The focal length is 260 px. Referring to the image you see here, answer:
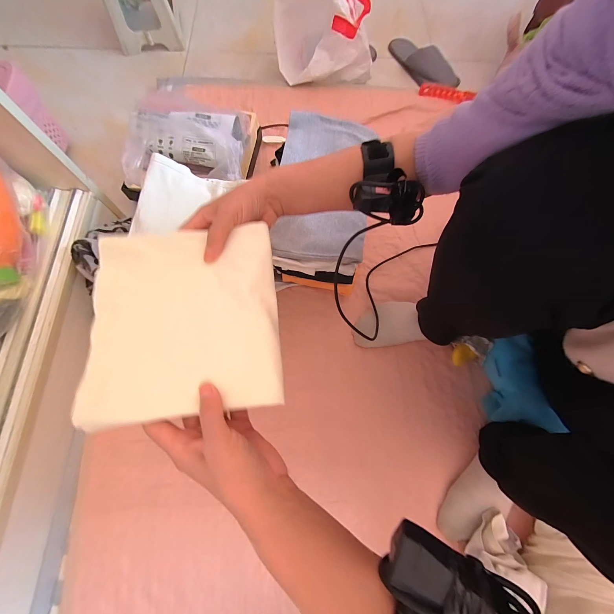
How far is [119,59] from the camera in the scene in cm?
82.3

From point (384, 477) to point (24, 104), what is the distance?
110.8 centimetres

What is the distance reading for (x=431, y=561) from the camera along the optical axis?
164mm

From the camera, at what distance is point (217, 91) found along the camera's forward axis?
74.5 centimetres

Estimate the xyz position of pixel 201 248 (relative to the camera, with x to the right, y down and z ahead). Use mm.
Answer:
(-119, -66, 295)

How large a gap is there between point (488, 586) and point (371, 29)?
1295mm

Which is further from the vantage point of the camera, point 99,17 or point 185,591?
point 99,17

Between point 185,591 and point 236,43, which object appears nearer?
point 185,591

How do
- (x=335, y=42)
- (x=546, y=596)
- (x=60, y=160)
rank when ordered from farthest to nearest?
(x=335, y=42) > (x=60, y=160) > (x=546, y=596)

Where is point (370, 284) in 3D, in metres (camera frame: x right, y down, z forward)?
(0.142, -0.050, 0.588)

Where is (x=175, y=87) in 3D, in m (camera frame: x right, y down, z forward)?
(-0.377, -0.630, 0.755)

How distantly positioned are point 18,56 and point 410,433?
59.76 inches

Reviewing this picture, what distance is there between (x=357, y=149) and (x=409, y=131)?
0.559m

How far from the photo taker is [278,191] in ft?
1.027

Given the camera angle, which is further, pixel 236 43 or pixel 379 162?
pixel 236 43

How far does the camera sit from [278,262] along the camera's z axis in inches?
18.04

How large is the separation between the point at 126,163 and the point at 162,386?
49.7 cm

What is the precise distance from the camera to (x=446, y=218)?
1.935 ft

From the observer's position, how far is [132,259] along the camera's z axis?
0.942 feet

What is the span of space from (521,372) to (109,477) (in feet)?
2.453

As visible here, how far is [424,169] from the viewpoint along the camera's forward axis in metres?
0.311

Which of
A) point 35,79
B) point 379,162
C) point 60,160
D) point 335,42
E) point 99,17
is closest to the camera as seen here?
point 379,162

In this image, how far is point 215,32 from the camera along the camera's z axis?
803 mm
